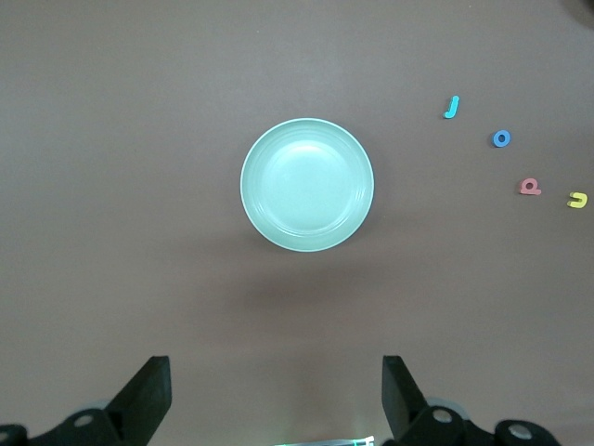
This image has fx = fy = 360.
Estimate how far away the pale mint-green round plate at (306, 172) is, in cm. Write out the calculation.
Physical size ≈ 19.5 cm
Opposite edges: (307, 118), (307, 251)
Size in the image = 251 - 118 = 133 px
Distance from the camera = focal length * physical size / size in the image = 360 * 19.5 / 133 = 52.8 cm
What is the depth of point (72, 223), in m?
0.564
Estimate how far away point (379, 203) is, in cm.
56.2
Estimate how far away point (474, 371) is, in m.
0.625
